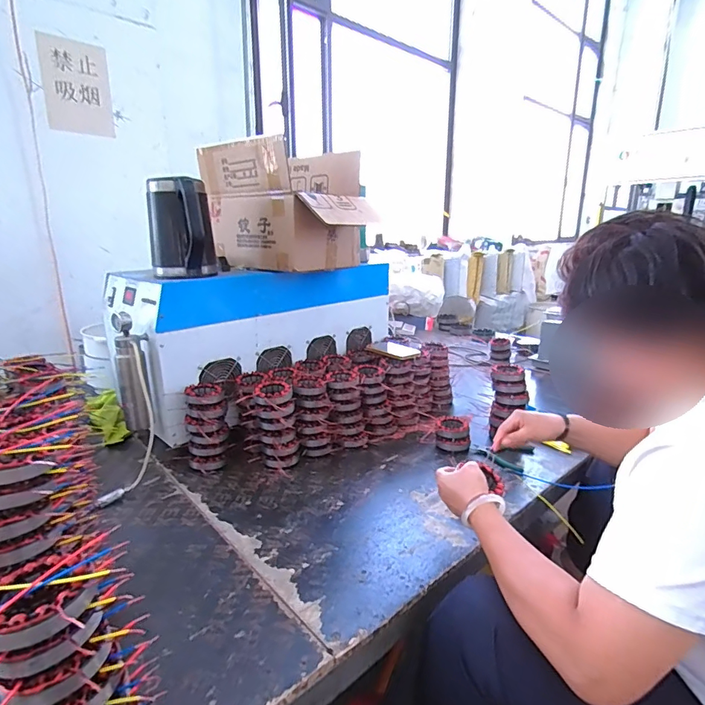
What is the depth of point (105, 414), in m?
1.145
